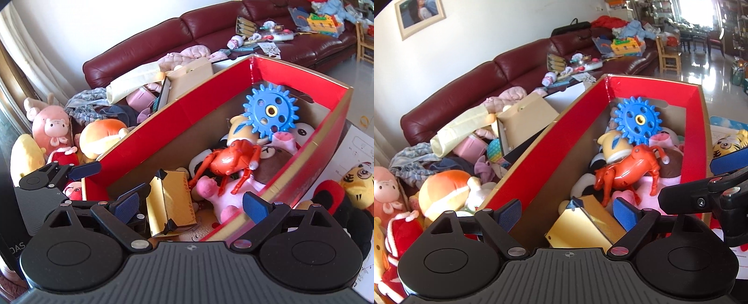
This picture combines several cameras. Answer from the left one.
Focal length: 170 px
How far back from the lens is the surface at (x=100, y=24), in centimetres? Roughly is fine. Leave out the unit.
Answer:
104
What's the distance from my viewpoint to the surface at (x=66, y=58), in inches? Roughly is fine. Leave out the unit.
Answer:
42
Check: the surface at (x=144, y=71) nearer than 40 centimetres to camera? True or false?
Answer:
false
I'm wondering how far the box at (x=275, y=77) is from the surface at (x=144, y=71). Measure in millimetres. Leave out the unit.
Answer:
668
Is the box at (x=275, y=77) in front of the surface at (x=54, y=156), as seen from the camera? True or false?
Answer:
true
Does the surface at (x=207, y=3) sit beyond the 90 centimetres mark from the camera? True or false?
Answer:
true
